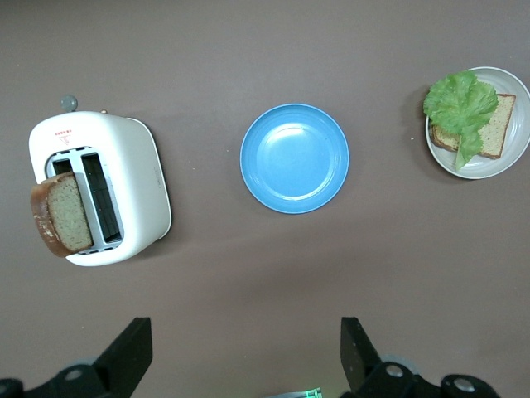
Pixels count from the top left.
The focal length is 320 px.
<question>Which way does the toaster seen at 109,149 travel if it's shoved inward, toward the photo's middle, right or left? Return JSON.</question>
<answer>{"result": "right"}</answer>
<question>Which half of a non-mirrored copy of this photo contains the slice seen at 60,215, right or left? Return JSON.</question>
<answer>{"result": "left"}</answer>
